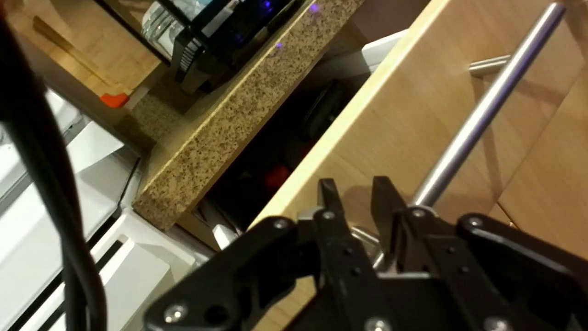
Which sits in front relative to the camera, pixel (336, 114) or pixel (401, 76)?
Pretty sure it's pixel (401, 76).
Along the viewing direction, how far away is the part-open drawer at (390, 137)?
The camera is 181 mm from the part-open drawer at (390, 137).
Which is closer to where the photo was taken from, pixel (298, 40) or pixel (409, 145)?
I'd say pixel (409, 145).
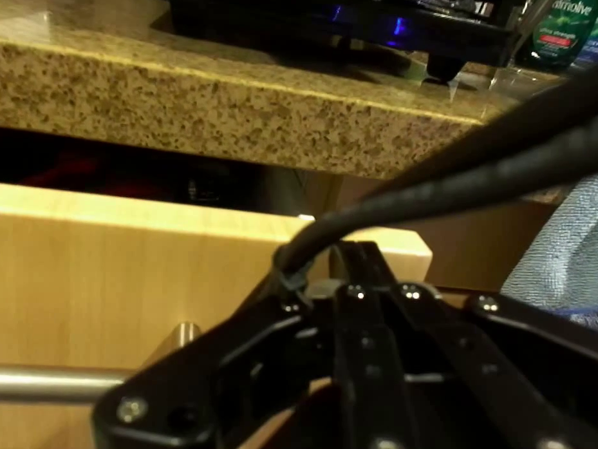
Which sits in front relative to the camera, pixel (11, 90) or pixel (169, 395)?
Pretty sure it's pixel (169, 395).
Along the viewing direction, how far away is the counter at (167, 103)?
The camera is 218 mm from the counter at (167, 103).
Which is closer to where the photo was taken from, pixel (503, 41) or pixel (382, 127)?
I'd say pixel (382, 127).
